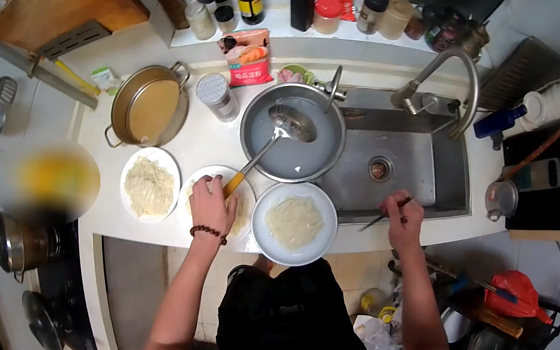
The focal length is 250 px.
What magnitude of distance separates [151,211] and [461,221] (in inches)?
41.32

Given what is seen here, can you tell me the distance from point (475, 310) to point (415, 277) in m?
0.53

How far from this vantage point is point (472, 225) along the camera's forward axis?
0.66 metres

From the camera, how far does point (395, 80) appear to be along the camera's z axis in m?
0.74

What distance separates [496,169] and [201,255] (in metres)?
1.05

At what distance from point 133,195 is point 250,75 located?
52.5 cm

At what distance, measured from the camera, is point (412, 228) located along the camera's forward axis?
37.9cm

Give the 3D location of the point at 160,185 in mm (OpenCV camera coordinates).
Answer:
(-372, 33, 700)

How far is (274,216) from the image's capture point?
67.9 cm

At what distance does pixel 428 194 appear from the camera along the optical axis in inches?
34.97

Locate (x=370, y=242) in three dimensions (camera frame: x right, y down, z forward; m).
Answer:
(0.281, 0.210, 0.707)

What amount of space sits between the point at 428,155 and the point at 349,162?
0.36 metres

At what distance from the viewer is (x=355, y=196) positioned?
3.012 ft

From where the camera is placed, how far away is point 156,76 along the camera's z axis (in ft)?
2.28

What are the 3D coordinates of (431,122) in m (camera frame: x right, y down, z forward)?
(0.623, -0.211, 0.849)

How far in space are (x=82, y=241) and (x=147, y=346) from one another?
721mm

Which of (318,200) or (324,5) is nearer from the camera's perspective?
(324,5)

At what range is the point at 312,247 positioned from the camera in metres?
0.65

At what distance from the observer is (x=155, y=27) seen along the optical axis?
537 mm
